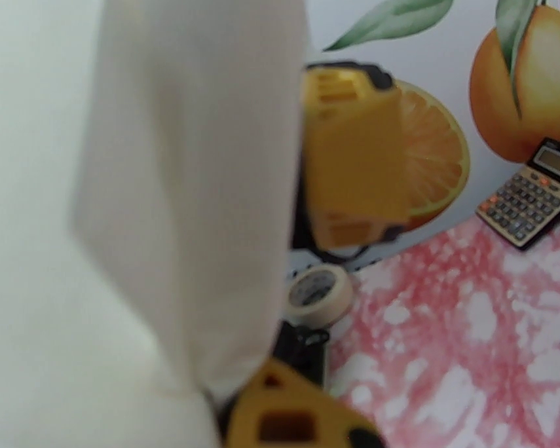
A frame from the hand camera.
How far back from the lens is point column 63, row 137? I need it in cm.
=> About 4.7 centimeters.
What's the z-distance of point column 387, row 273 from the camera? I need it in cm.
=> It's roughly 68.0 centimeters from the lens.
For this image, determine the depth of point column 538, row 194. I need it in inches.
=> That's 22.2 inches.
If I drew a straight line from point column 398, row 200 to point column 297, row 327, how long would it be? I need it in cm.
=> Just about 57.8 centimeters.
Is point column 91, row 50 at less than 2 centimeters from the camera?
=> No
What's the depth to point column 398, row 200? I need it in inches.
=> Its depth is about 4.1 inches.
